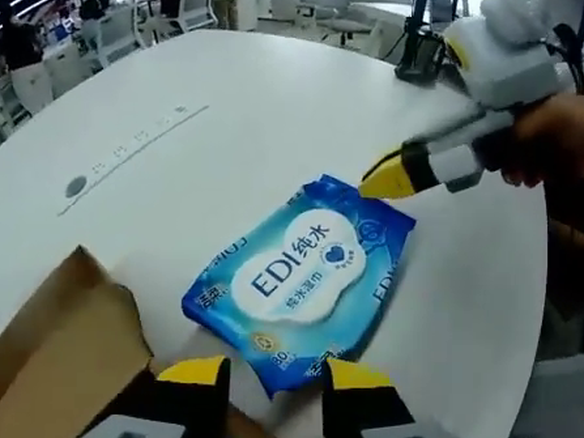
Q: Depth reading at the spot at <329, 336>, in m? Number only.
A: 0.166
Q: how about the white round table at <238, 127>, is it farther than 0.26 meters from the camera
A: yes
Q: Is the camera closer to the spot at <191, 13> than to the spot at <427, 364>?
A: no
